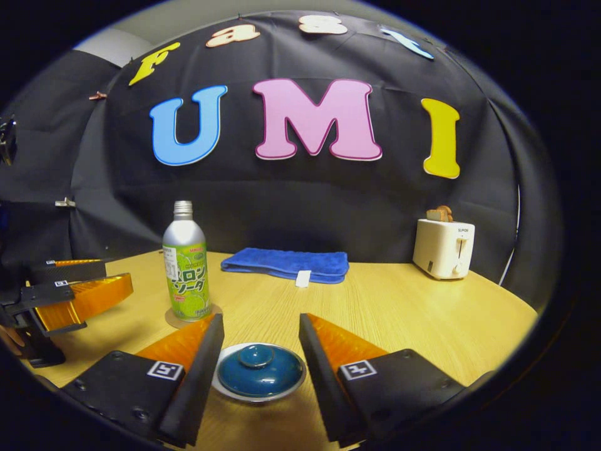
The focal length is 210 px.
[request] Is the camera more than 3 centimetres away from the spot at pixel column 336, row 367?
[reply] yes
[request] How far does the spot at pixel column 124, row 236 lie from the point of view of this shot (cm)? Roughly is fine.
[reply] 62
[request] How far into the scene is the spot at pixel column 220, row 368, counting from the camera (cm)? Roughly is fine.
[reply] 10
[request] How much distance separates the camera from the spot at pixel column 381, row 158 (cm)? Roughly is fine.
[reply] 55
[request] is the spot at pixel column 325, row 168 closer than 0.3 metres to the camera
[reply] no
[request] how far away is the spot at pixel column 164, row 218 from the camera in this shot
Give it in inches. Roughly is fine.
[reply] 27
